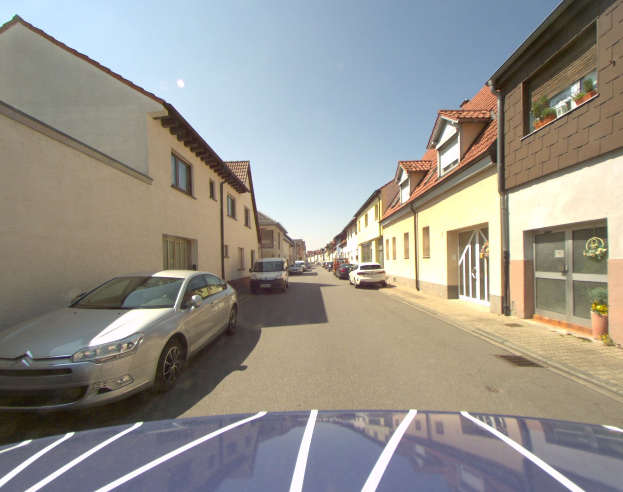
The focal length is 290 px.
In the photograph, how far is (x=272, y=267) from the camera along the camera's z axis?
18.6 meters

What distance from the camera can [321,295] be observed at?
1375 centimetres

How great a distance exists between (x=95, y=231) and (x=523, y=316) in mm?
9642

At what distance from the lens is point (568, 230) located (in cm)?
548

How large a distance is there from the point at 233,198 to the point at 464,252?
12.0 meters

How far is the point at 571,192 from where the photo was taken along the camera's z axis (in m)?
5.44

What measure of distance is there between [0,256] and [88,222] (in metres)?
1.79

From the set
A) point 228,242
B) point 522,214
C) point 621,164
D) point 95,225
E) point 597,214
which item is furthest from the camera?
point 228,242

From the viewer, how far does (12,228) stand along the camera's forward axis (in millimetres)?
4518

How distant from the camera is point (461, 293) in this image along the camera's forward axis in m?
10.3

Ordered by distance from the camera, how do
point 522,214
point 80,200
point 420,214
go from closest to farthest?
1. point 80,200
2. point 522,214
3. point 420,214

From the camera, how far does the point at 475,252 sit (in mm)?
9466

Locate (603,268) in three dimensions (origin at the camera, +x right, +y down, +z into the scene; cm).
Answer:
(509, 41, 501)

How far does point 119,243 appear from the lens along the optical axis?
6.88 meters

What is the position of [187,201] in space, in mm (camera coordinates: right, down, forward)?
(-4471, -1583, 10765)

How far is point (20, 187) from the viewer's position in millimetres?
4675

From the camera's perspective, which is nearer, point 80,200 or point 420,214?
point 80,200

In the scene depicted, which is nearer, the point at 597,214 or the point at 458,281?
the point at 597,214

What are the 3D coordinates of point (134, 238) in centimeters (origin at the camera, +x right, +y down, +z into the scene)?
(-448, -18, 750)

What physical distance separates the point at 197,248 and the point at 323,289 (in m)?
7.72

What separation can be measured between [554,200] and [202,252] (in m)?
11.1

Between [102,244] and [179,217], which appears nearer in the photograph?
[102,244]

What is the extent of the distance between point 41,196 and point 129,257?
2458mm
